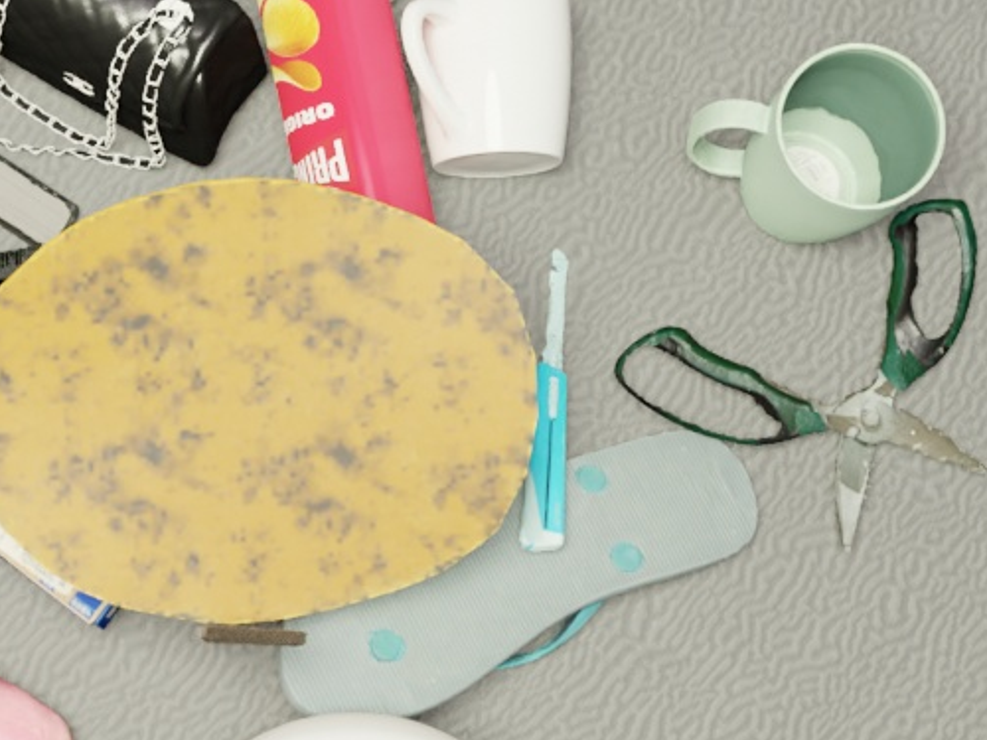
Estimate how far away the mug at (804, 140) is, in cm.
91.9
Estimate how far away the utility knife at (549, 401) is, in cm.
92.0
